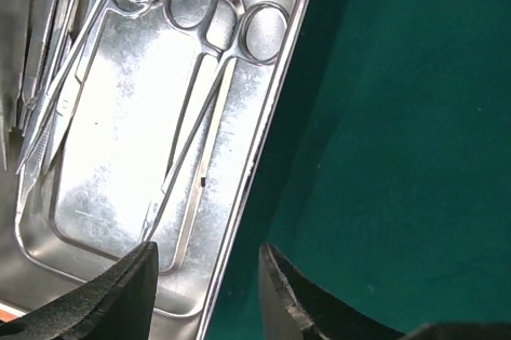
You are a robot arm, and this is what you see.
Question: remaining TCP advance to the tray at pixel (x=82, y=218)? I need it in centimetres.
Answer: 9

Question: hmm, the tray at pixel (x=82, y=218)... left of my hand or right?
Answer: left

